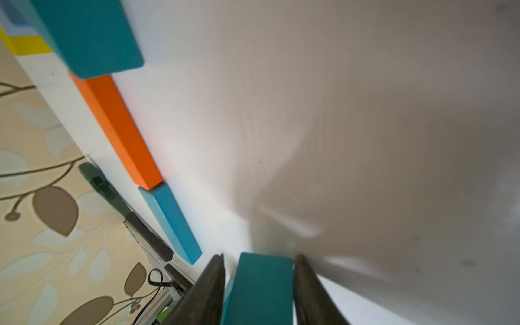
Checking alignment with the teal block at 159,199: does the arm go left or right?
Left, as far as I can tell.

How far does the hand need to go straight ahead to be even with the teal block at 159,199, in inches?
2.3 inches ahead.

